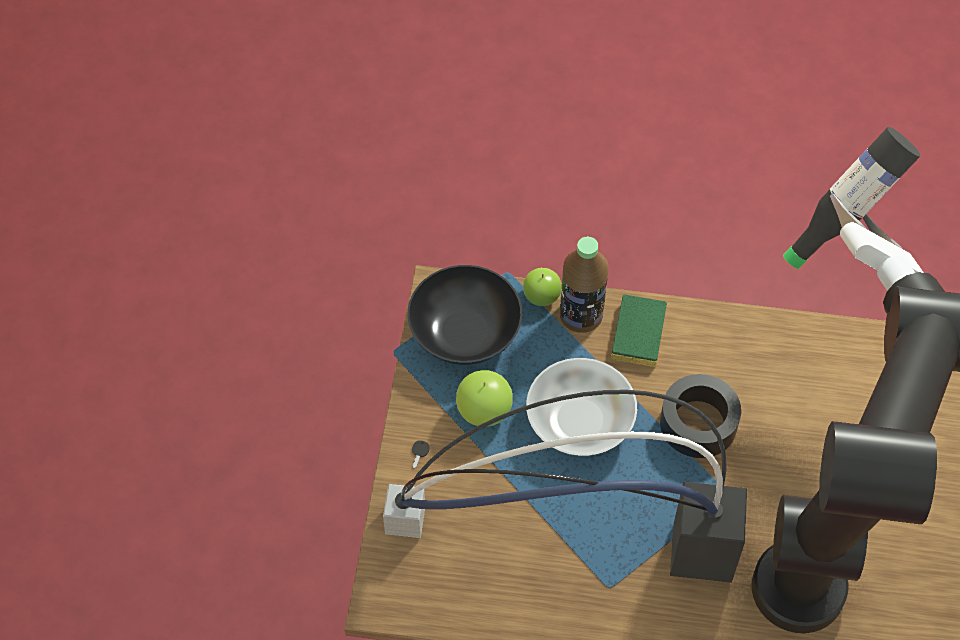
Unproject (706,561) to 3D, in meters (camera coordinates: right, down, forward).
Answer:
(0.312, 0.333, 2.300)

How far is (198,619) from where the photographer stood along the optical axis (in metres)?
3.09

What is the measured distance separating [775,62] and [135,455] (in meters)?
1.67

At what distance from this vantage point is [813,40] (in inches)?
150.35

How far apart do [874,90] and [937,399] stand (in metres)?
1.93

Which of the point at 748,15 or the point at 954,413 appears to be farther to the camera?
the point at 748,15

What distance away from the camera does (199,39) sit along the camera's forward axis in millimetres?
3824

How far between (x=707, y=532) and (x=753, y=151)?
1.59 m

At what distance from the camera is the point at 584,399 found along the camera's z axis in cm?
250.2

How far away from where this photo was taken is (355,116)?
12.161ft

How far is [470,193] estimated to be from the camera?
3.60 metres

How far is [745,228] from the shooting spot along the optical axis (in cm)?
354.7

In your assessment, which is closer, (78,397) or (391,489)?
(391,489)

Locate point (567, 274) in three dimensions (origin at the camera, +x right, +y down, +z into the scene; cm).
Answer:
(12.9, -6.7, 246.4)

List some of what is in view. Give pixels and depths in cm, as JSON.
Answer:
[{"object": "bowl", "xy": [581, 409], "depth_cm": 249.3}]

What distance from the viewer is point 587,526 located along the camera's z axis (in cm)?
239.9

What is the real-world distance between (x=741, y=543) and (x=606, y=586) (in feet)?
0.73
